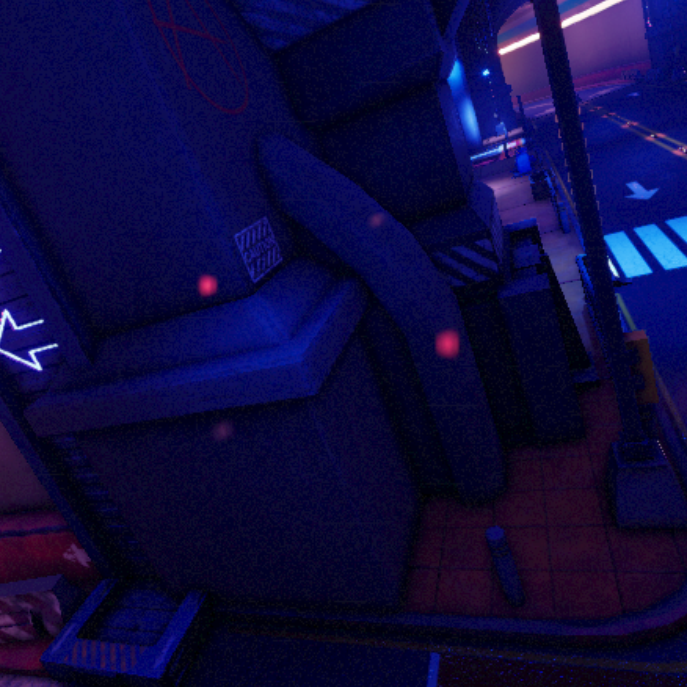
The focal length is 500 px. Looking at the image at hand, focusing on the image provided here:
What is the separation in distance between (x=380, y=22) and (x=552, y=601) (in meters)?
7.79

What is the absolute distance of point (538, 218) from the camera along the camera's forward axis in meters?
20.0

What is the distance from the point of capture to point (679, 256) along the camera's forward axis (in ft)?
44.3

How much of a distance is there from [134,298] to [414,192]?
4.75 meters

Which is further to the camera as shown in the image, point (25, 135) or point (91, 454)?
point (91, 454)

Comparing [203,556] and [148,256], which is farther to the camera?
[203,556]

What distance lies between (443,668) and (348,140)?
24.4ft

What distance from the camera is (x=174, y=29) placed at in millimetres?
5148

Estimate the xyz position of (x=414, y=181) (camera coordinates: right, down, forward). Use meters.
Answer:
(1.14, -2.67, 8.13)

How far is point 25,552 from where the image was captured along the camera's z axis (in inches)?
380

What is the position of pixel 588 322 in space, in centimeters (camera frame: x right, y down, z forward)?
(547, -53, 1170)

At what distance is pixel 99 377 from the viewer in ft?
21.0

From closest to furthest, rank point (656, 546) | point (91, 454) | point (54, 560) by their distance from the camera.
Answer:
1. point (656, 546)
2. point (91, 454)
3. point (54, 560)

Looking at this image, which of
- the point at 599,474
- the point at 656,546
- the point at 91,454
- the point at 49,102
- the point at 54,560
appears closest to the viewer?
the point at 49,102

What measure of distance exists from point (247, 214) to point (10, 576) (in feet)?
31.4

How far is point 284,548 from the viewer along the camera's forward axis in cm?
686

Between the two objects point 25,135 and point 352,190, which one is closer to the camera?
point 25,135

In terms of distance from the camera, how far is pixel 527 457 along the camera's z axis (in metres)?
8.54

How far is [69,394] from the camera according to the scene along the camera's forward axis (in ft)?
21.3

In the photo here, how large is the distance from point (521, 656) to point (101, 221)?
6971 mm

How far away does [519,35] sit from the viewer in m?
70.2

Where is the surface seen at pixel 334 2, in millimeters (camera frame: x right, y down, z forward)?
(-134, -4676, 6565)

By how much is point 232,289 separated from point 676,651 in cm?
601
